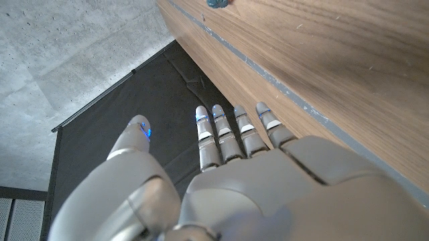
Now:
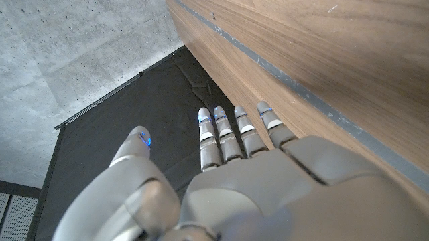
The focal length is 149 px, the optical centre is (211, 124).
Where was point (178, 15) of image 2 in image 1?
[167, 11]
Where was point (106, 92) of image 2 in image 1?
[100, 91]
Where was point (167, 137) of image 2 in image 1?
[165, 133]
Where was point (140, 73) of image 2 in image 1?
[133, 70]
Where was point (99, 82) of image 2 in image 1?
[92, 82]
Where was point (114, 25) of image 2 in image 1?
[103, 24]
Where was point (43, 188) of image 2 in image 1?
[48, 190]
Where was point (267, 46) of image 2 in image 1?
[252, 49]
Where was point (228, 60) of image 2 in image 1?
[219, 58]
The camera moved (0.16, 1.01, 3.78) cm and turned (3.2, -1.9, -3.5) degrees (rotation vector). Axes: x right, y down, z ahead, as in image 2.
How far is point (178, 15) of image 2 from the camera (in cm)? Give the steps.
Same point in image 1: (167, 11)
Lens distortion: small, but non-square pixels can throw off triangulation
Depth ≈ 71.9 cm
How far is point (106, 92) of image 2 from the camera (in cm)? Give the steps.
Same point in image 1: (100, 91)
Lens distortion: small
Without the rotation = (100, 91) rotated by (-3.2, 1.9, 3.5) degrees = (111, 94)
Parallax in x = 111 - 106 = 5 px, too small to triangulate
Depth ≈ 99.8 cm
